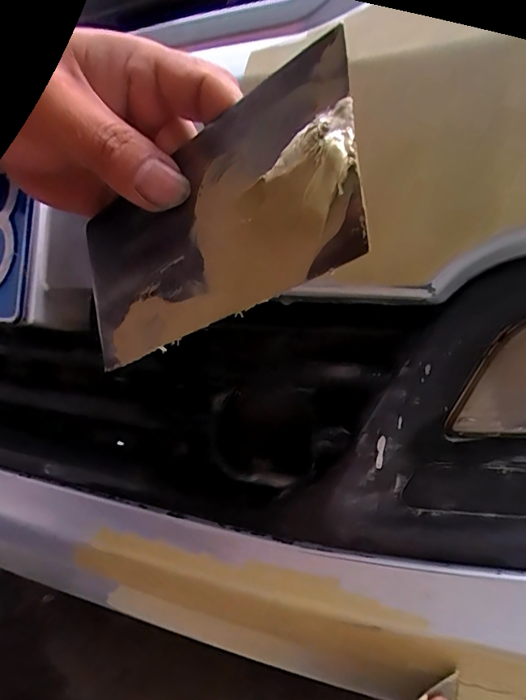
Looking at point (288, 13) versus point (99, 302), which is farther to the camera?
point (288, 13)

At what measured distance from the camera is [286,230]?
0.153 metres

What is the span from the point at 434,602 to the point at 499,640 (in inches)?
1.35

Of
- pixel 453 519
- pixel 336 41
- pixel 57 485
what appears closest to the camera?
pixel 336 41

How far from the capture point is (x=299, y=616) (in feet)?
0.903

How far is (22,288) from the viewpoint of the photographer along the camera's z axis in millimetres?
301

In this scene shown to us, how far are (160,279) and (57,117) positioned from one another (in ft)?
0.223

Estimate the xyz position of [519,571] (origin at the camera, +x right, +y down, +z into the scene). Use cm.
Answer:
(13.5, 11.7, 24.8)

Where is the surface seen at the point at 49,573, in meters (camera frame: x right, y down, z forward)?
(-0.174, 0.183, 0.384)

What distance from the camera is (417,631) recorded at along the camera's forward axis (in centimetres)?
25.2

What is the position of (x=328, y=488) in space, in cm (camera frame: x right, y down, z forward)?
(3.9, 8.1, 27.5)

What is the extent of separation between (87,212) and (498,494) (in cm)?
26.0

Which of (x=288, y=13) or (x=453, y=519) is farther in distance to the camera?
(x=288, y=13)

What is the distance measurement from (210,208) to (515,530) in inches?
8.91

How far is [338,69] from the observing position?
14.8cm

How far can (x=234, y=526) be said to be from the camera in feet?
0.990

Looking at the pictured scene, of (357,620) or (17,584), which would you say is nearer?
(357,620)

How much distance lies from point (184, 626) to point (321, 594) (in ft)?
0.403

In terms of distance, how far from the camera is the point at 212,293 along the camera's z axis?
17.4 cm

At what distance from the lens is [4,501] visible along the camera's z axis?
374 mm

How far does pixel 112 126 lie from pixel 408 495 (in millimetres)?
236

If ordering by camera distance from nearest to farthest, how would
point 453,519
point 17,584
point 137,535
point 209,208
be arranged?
point 209,208
point 453,519
point 137,535
point 17,584

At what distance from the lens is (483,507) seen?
25.9 centimetres
